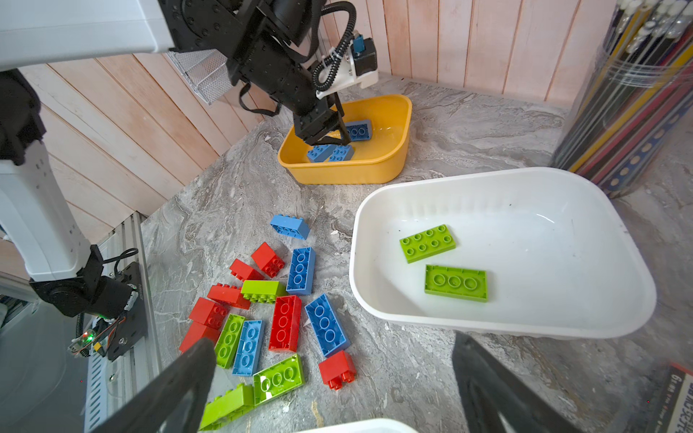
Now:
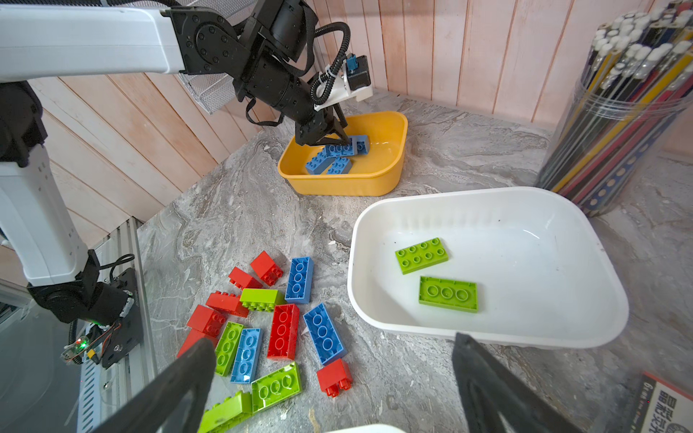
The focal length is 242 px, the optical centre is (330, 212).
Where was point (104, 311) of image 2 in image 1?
[107, 306]
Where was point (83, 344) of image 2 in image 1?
[90, 337]
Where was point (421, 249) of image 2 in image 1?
[426, 236]
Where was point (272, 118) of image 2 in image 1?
[272, 108]
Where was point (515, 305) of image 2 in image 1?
[527, 294]
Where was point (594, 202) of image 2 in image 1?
[615, 183]
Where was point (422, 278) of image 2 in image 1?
[428, 267]
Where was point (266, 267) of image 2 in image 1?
[267, 258]
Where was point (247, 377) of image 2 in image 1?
[249, 369]
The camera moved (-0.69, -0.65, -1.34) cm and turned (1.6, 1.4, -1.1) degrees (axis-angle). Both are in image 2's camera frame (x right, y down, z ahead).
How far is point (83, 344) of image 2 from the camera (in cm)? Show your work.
Same point in image 1: (90, 337)
Lens distortion: small, but non-square pixels can throw off triangulation
Depth ≈ 45.6 cm
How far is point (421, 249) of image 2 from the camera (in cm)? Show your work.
Same point in image 1: (426, 236)
Lens distortion: small
With the camera's turn undone = (426, 236) rotated by (-1.6, -1.4, 1.1) degrees = (419, 244)
Disparity in y = 244 − 249 = -5 px, too small to triangulate
Depth ≈ 34.0 cm
